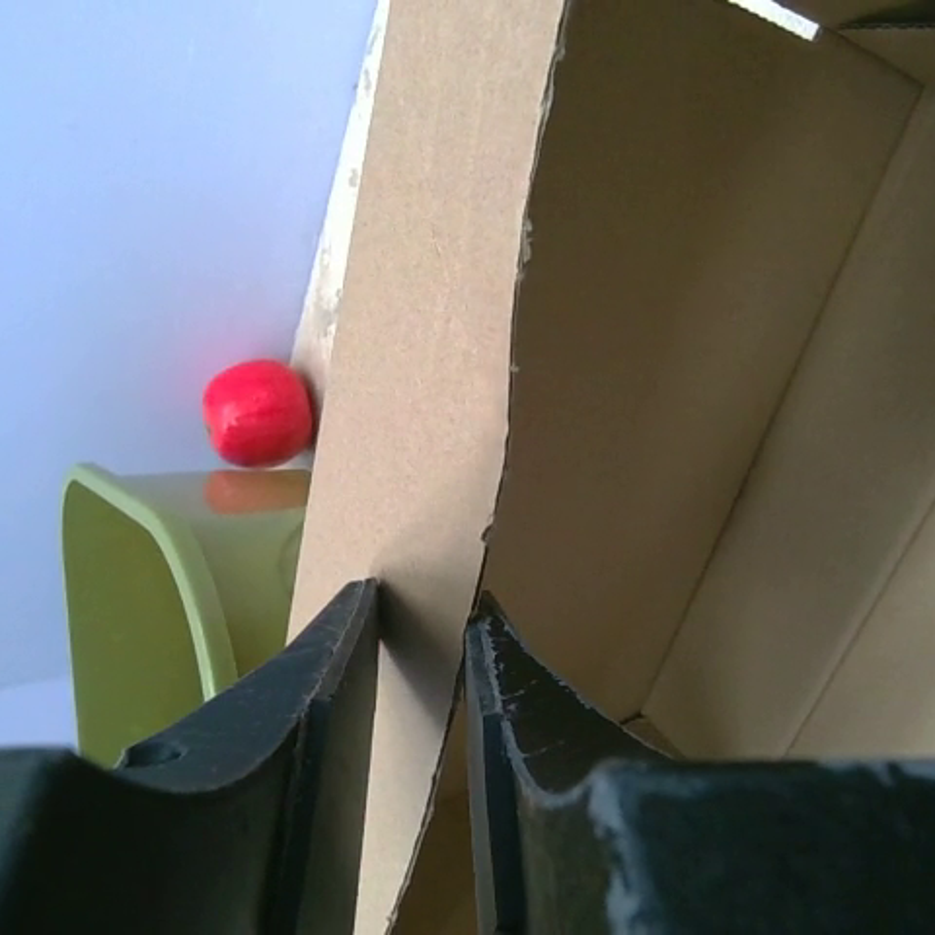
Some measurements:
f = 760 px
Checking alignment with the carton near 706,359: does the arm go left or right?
right
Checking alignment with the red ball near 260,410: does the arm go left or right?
left
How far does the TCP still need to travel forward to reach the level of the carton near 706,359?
9.9 cm
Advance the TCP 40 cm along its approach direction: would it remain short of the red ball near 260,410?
no
